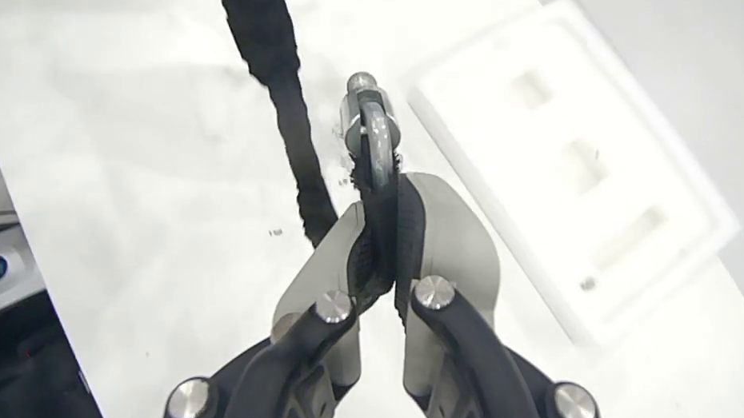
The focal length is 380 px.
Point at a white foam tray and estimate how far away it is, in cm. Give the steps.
Pixel: (602, 204)
Opposite edges: (482, 37), (667, 297)
Size in the image = sqrt((667 - 482)^2 + (297 - 37)^2) = 319 px
Physical size: about 31.7 cm
Distance from the camera = focal length * physical size / size in the image = 380 * 31.7 / 319 = 37.8 cm
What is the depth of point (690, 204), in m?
0.375
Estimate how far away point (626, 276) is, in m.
0.359
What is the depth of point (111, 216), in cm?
36.3
